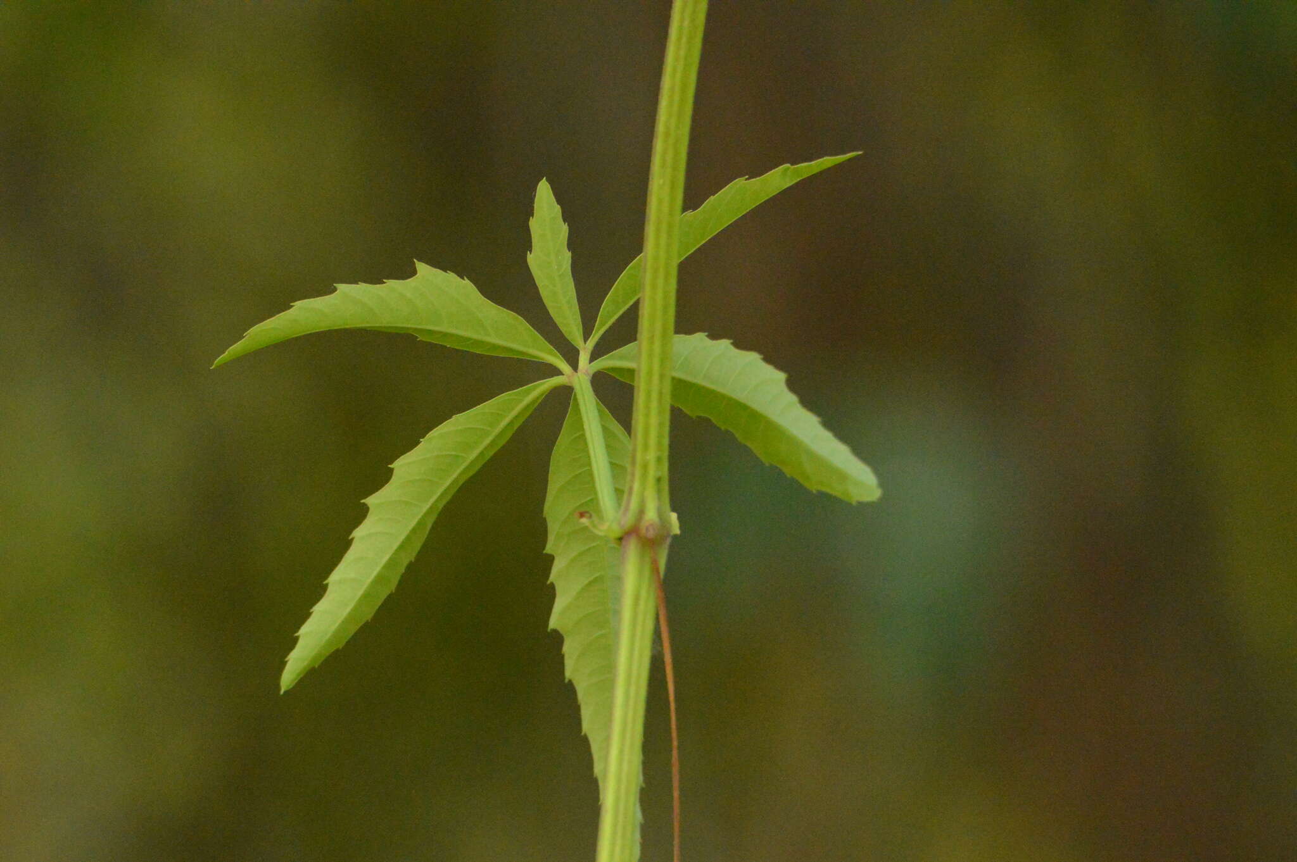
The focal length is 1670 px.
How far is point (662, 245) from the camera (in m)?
0.212
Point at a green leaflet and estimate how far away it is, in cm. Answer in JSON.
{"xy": [584, 573], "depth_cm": 25.4}
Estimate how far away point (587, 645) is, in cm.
25.0
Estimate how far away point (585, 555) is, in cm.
25.6
